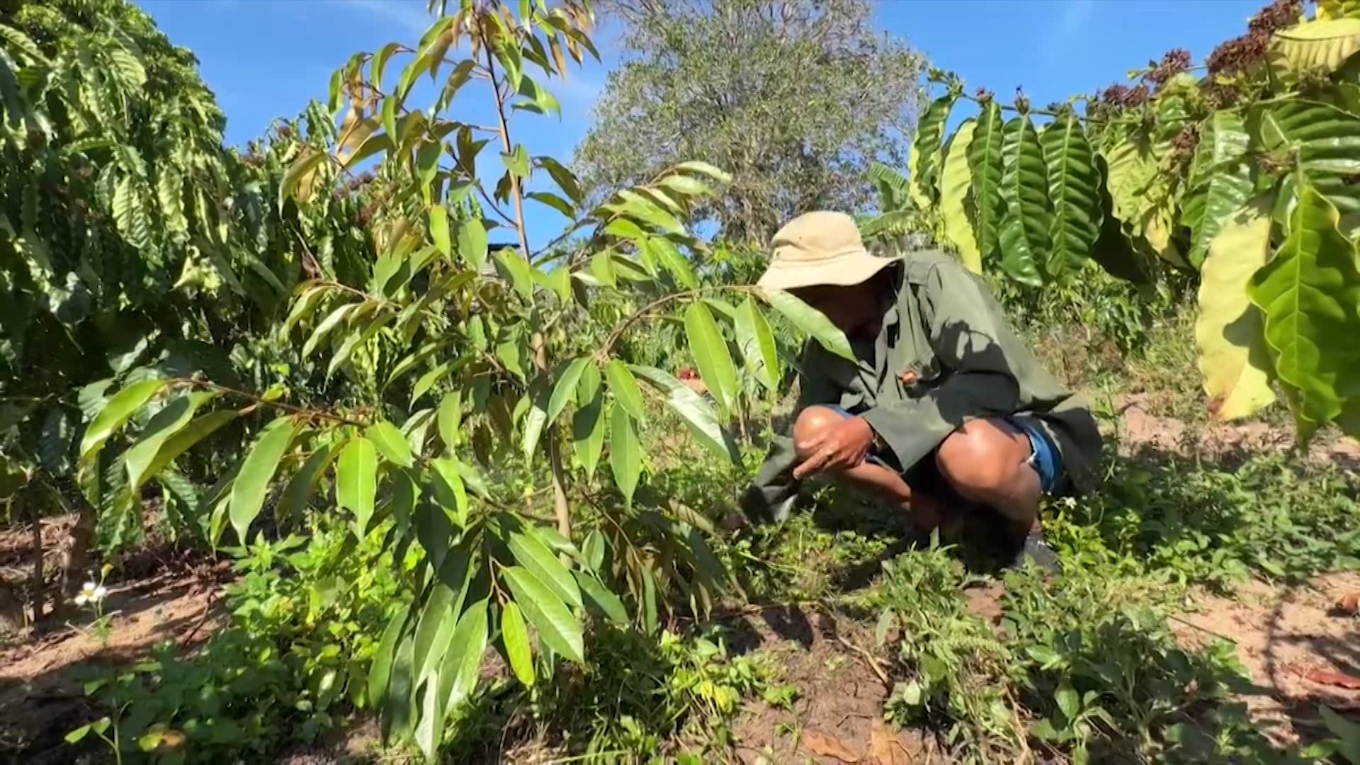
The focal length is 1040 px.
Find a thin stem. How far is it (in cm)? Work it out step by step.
Location: (539, 335)
Opposite edges: (486, 41), (563, 556)
Size in pixels = √((563 − 486)² + (556 − 41)²) = 521 px
Real size ≈ 93.0 cm
Distance = focal length × real size ÷ size in pixels = 1040 × 93.0 ÷ 521 = 185.6 cm
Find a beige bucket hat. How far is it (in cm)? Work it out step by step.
Location: (820, 253)
Opposite edges: (770, 261), (899, 258)
Size in pixels = √((899 − 770)² + (261 − 258)²) = 129 px
Real size ≈ 29.0 cm
Distance = focal length × real size ÷ size in pixels = 1040 × 29.0 ÷ 129 = 233.8 cm
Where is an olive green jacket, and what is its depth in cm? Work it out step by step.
Location: (935, 377)
Opposite edges: (799, 399), (1081, 397)
Size in pixels = √((1081 − 799)² + (399 − 397)²) = 282 px
Real size ≈ 63.3 cm
Distance = focal length × real size ÷ size in pixels = 1040 × 63.3 ÷ 282 = 233.4 cm
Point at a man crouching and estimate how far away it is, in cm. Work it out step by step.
Location: (921, 392)
Opposite edges: (771, 261), (1054, 556)
Size in pixels = √((1054 − 771)² + (556 − 261)²) = 409 px
Real size ≈ 91.3 cm
Distance = focal length × real size ÷ size in pixels = 1040 × 91.3 ÷ 409 = 232.2 cm
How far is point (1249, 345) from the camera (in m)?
1.120
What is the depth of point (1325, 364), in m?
1.052
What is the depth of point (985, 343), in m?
2.245
